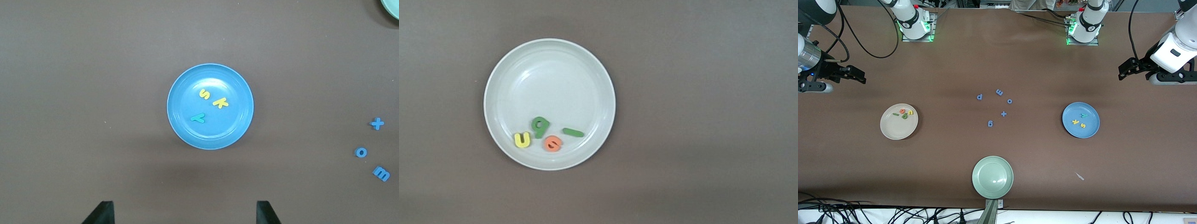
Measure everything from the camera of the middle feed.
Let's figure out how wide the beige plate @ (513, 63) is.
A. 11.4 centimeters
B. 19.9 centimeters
B
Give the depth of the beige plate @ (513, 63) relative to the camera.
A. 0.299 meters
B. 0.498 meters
B
